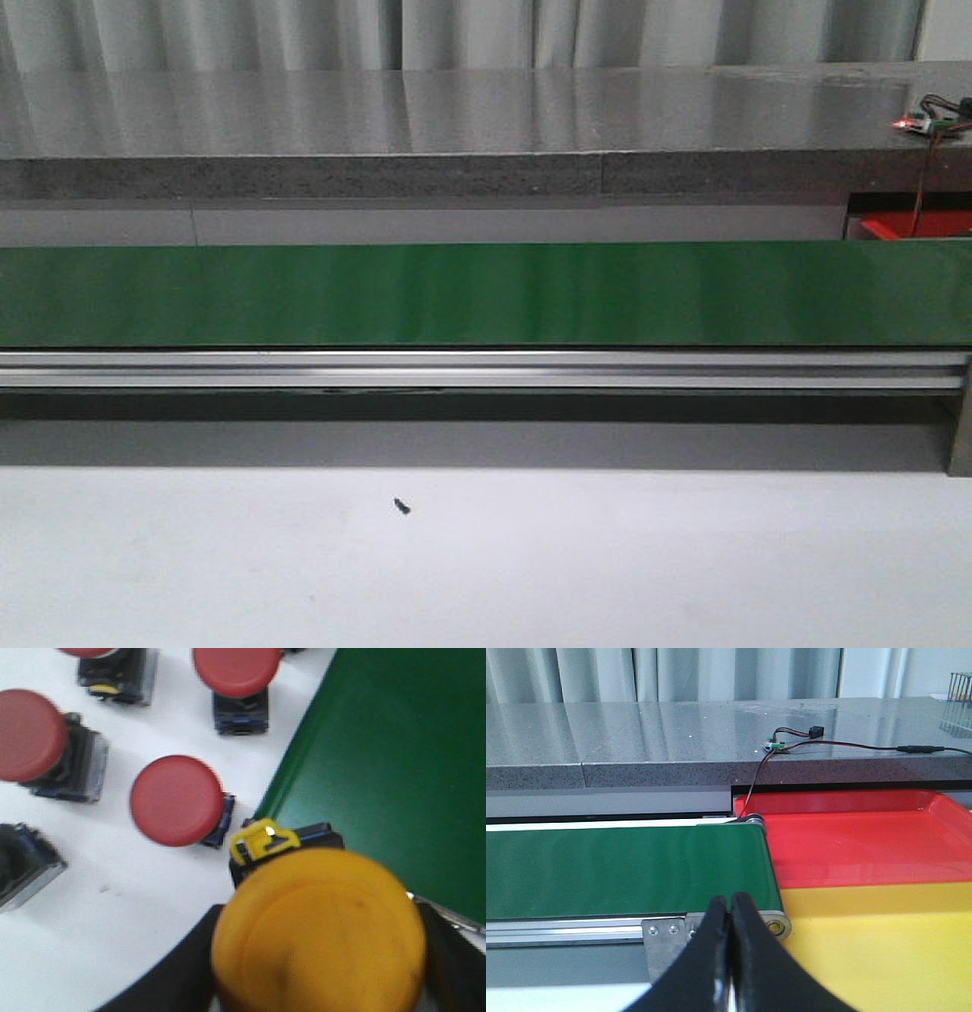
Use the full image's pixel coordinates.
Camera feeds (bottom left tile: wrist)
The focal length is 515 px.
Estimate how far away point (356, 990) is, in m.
0.090
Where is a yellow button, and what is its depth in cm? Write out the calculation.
Pixel: (317, 953)
Edges: (215, 929), (424, 969)
Apparent size = sqrt((424 - 215)^2 + (969 - 929)^2) = 213 px
Physical size ≈ 4.0 cm
Depth = focal length * physical size / apparent size = 515 * 4.0 / 213 = 9.7 cm
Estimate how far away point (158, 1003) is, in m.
0.076
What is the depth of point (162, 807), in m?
0.212
